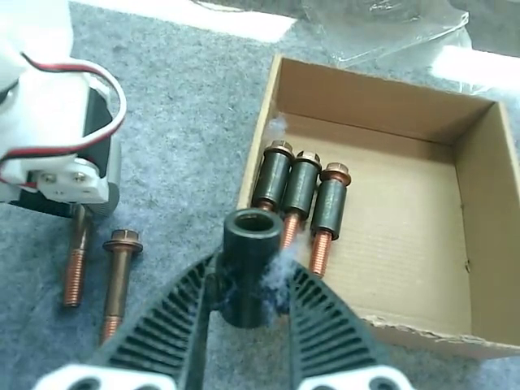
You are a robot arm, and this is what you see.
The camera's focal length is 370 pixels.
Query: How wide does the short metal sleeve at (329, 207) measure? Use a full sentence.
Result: The short metal sleeve at (329, 207) has a width of 17 mm.
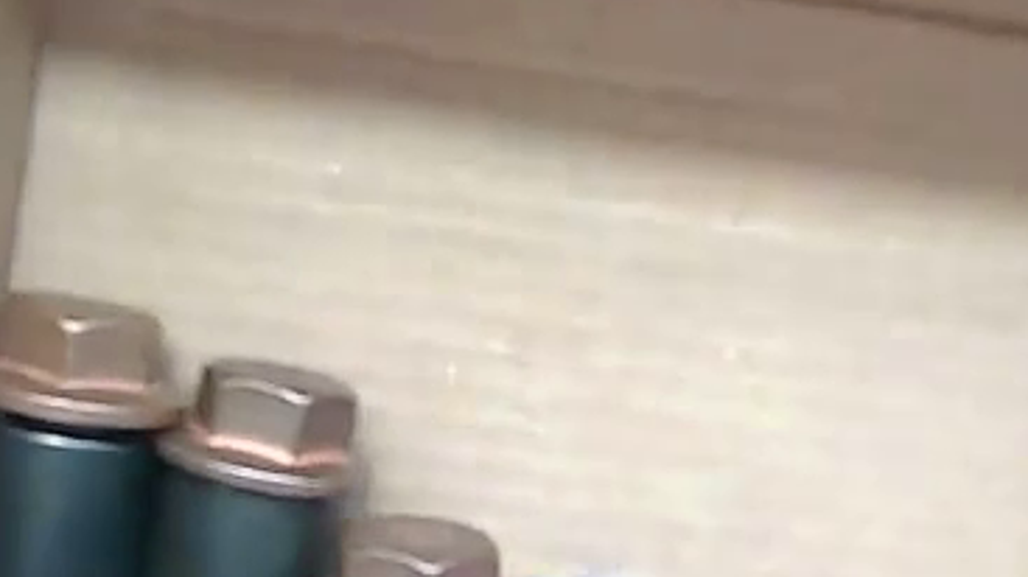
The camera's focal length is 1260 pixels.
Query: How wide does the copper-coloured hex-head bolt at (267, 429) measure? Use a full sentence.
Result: The copper-coloured hex-head bolt at (267, 429) has a width of 15 mm.
